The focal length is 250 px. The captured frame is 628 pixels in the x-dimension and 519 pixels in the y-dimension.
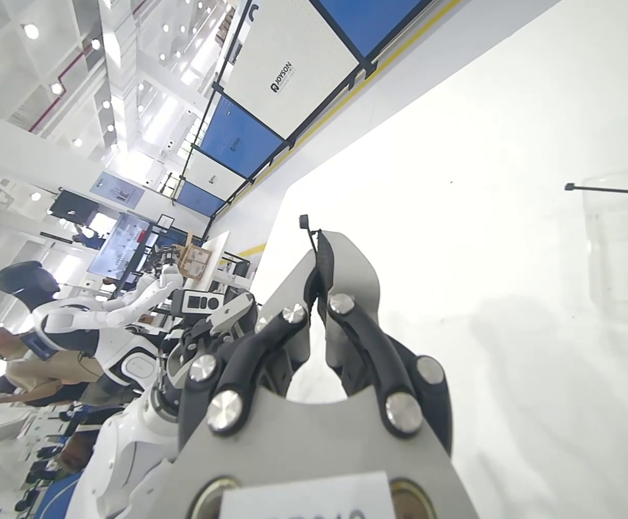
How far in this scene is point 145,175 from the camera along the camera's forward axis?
488.5cm

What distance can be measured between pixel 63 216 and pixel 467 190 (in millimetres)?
5698

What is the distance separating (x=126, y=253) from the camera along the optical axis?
3.890 m

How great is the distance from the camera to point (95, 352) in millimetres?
1460

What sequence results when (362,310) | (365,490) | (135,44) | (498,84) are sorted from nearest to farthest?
(365,490), (362,310), (498,84), (135,44)

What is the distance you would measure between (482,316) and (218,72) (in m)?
3.435

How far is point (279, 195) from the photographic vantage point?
271.5 cm

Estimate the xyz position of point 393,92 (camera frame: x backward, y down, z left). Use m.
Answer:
(-1.628, -1.217, -0.594)

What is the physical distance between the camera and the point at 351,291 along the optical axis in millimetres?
94

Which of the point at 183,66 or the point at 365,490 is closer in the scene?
the point at 365,490

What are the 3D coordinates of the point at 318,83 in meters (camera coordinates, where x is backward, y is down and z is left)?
(-2.331, -1.810, -0.071)

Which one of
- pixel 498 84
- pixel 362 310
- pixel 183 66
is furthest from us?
pixel 183 66

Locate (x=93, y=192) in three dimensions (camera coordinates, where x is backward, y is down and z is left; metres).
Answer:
(-4.044, -1.143, 3.767)

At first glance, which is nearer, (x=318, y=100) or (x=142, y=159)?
(x=318, y=100)

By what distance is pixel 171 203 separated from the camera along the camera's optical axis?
4.638m

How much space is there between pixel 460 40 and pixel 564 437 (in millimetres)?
1928

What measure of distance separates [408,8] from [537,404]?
2561 mm

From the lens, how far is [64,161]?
3838mm

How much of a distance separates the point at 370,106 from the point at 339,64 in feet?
2.306

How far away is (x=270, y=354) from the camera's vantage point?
0.079 metres

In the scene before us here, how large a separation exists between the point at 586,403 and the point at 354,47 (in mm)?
2687

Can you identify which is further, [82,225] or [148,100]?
[148,100]

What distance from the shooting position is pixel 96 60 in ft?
13.157
